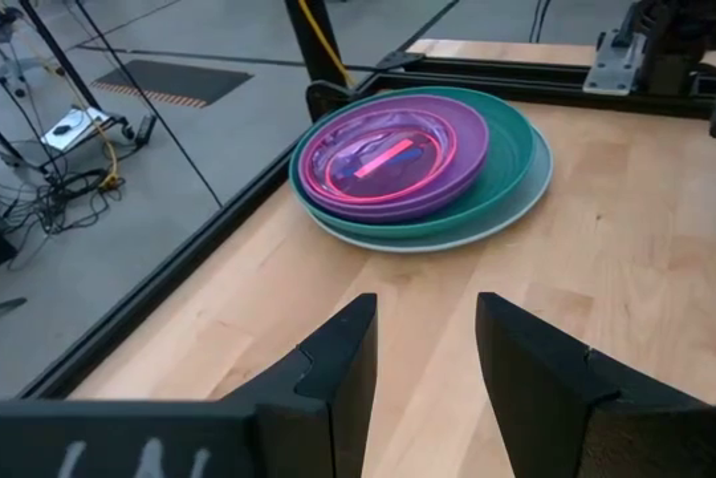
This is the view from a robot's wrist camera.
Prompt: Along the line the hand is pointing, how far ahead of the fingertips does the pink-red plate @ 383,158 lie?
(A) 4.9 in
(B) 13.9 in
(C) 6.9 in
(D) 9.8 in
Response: B

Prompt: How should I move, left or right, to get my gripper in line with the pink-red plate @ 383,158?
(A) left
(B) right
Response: A

